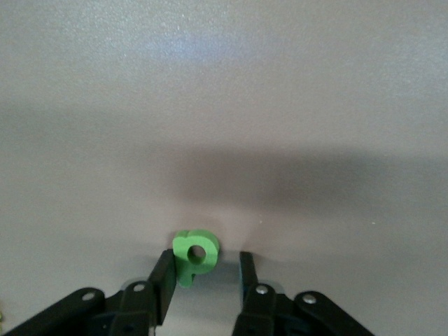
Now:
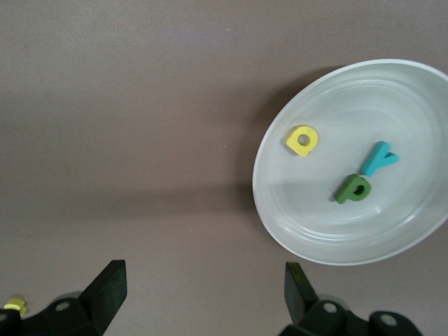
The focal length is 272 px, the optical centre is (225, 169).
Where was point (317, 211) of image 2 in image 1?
out of view
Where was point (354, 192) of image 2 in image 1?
out of view
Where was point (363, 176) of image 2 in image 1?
out of view
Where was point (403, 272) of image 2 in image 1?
out of view
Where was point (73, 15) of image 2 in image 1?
out of view
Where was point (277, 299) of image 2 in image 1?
out of view
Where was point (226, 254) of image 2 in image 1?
[422, 286]
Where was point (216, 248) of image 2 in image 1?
[407, 271]
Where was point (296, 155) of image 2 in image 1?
out of view
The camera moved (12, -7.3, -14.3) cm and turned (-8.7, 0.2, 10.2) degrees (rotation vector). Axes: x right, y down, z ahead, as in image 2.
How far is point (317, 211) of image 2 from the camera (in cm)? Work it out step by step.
In image 1: out of view, so can't triangulate
Estimated depth ≈ 27.6 cm
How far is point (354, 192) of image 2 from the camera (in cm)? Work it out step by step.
In image 1: out of view, so can't triangulate
Estimated depth ≈ 26.5 cm
